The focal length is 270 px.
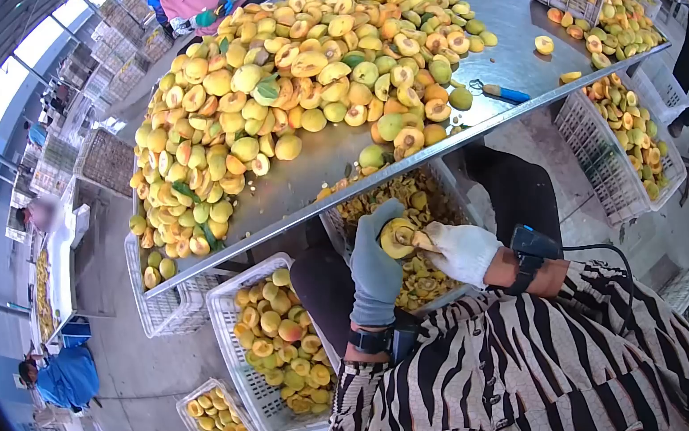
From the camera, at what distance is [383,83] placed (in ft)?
1.744

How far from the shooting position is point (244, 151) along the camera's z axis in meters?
0.604

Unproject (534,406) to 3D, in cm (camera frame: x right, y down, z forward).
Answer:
(16.2, 17.3, 15.1)

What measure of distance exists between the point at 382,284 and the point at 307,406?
2.289ft

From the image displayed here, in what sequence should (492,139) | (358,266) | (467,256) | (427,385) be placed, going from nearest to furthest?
(427,385) → (467,256) → (358,266) → (492,139)

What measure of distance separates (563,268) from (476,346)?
0.529 ft

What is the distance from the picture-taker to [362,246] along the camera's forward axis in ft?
1.248

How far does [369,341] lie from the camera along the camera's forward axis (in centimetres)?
36.0

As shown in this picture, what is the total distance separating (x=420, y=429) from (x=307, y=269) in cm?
37.0

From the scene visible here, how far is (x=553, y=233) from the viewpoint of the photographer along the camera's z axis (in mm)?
408

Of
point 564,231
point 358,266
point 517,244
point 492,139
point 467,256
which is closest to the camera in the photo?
point 517,244

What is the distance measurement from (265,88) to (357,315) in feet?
1.529

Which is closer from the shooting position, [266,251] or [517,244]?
[517,244]

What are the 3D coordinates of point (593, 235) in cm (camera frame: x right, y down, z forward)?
(88.7, 8.6, 67.3)

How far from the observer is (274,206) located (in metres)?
0.635

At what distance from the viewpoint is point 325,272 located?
0.506 meters

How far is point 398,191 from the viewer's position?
0.821 meters

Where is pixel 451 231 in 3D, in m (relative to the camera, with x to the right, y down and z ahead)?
(0.149, 0.024, 0.362)

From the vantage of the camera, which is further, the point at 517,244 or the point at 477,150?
the point at 477,150

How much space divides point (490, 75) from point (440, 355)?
2.079 feet

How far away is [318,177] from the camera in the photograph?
621mm

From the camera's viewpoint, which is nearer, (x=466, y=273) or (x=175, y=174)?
(x=466, y=273)

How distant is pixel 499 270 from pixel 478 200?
23.64 inches
